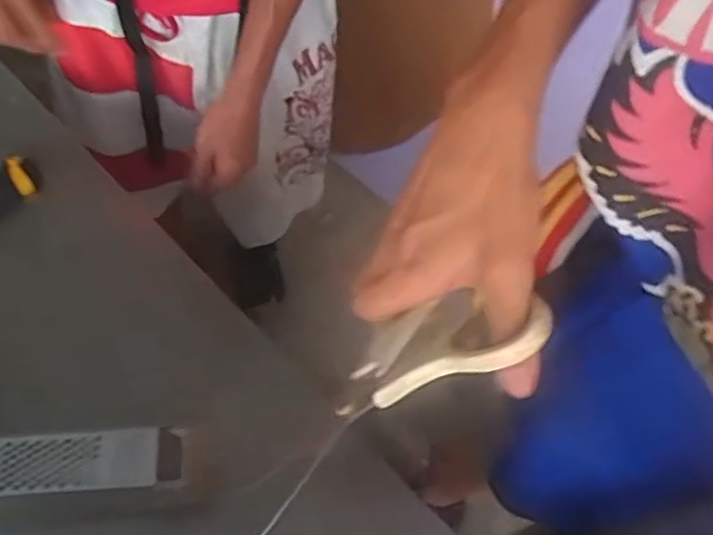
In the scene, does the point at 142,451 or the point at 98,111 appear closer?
the point at 142,451

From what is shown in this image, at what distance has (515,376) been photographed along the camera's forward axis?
0.301 meters

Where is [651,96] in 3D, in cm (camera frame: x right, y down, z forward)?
(11.6, -6.8, 26.7)

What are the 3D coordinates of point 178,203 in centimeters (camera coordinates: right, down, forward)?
(-33.2, -11.9, 123.5)

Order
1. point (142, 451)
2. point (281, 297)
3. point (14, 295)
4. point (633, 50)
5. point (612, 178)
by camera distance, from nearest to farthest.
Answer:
point (633, 50), point (612, 178), point (142, 451), point (14, 295), point (281, 297)

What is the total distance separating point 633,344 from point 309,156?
0.765 m

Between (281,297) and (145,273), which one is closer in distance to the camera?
(145,273)

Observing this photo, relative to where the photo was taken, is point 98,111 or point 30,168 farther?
point 98,111

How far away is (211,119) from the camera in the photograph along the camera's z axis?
73.5 centimetres

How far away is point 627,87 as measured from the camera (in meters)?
0.269

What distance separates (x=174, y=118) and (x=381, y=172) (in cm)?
78.3

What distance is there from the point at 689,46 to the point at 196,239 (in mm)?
1122

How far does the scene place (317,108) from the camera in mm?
956

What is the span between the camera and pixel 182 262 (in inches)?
26.18

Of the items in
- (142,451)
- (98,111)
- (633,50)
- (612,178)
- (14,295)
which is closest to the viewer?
(633,50)

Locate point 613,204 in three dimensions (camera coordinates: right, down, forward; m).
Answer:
(0.120, -0.030, 0.317)

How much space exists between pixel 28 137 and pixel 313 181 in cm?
49.6

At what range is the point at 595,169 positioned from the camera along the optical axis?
1.008ft

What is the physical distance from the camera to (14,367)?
59.1 cm

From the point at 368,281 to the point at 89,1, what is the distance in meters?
0.606

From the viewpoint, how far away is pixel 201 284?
2.140 ft

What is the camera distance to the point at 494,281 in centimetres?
29.8

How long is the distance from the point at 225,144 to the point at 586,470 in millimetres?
499
